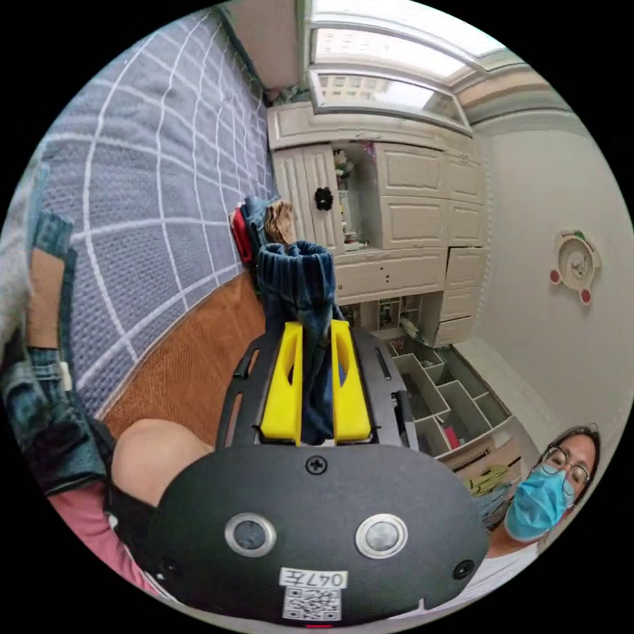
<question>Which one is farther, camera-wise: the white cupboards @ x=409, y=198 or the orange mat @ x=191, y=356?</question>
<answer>The white cupboards is farther.</answer>
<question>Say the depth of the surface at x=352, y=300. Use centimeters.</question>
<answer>I'd say 247.6 centimeters.</answer>
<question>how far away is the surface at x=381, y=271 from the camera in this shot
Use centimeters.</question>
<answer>I'd say 234.7 centimeters.</answer>
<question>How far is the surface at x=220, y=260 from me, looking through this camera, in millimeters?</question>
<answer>Close to 767 millimeters.</answer>
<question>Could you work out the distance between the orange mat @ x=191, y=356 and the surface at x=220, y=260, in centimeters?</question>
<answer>49.0 centimeters</answer>
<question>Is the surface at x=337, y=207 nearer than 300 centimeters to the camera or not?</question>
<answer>yes</answer>
